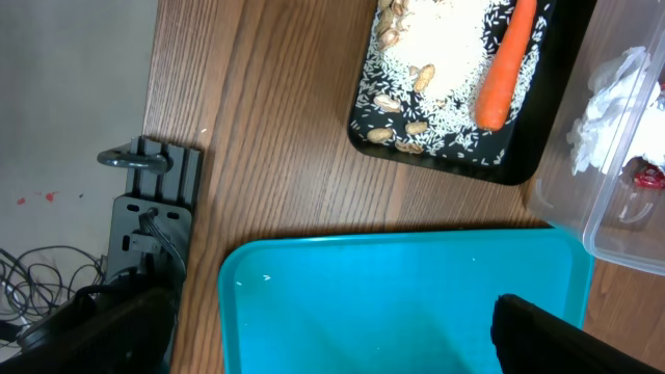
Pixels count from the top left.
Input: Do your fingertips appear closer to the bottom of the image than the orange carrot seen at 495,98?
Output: yes
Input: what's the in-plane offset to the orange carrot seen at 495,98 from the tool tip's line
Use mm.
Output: right: 149; up: 10
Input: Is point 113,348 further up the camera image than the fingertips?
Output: no
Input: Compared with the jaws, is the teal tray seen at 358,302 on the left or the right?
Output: right
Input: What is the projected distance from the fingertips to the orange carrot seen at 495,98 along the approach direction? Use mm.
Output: 244
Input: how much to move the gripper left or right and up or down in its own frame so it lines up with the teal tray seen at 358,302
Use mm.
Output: right: 28; down: 208
